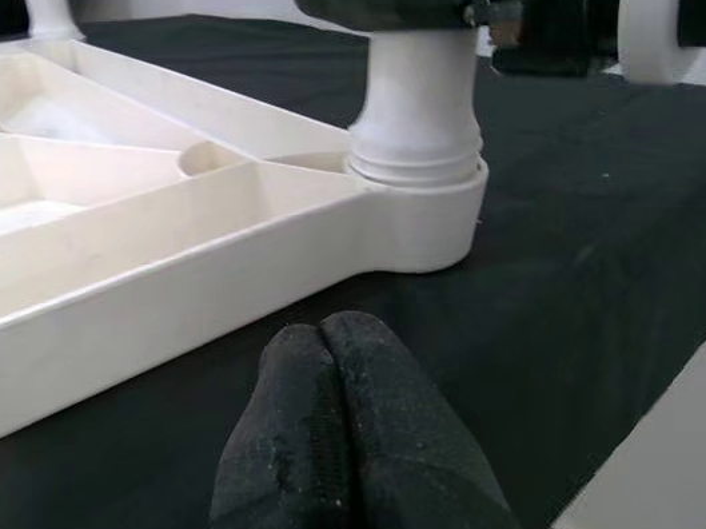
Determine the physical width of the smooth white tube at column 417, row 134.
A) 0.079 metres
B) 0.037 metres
B)
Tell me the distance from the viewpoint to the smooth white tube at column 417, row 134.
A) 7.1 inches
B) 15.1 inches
A)
